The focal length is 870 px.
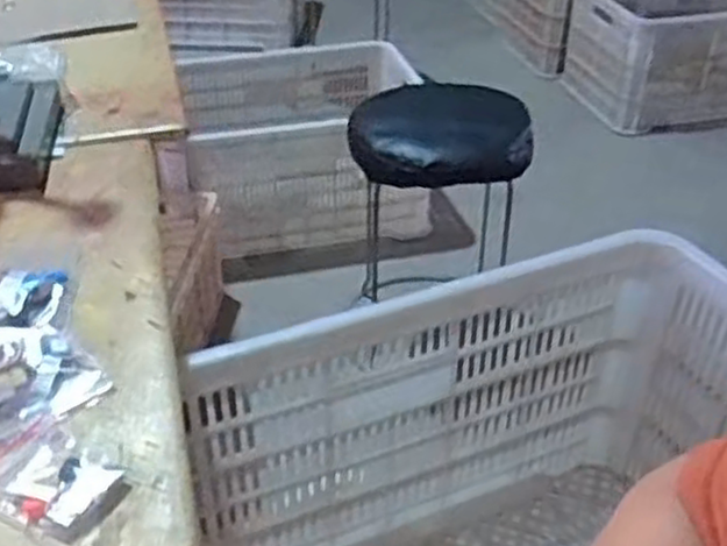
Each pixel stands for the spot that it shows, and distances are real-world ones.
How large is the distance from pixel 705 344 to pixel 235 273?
4.157ft

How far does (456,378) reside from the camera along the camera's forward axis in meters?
0.855

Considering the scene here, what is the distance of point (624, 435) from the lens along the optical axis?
3.323 ft

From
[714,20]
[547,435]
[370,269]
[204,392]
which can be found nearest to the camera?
[204,392]

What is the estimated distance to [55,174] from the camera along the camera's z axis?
2.508ft

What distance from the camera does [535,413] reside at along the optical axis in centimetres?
94.3

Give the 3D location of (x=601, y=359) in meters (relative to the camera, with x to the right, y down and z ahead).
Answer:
(0.255, 0.094, 0.943)

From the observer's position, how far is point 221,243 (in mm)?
1948

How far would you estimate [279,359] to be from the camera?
2.432 ft

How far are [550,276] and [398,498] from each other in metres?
0.282

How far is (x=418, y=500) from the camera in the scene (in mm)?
924

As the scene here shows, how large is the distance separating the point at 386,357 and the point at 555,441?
0.287 metres

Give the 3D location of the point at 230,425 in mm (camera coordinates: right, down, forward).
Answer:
(-116, 134, 757)

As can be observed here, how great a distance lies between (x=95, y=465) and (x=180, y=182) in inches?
51.75

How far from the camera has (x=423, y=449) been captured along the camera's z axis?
886 mm

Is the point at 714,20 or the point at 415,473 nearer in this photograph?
the point at 415,473

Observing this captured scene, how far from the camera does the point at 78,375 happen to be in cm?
54.4

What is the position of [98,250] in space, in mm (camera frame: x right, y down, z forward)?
(-204, -16, 666)

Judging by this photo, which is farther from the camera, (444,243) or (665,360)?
(444,243)

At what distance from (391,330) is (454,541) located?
300 mm

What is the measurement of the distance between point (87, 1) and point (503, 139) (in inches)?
26.49

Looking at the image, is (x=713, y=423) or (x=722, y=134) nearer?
(x=713, y=423)

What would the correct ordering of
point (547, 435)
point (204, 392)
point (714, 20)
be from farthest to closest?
point (714, 20) → point (547, 435) → point (204, 392)
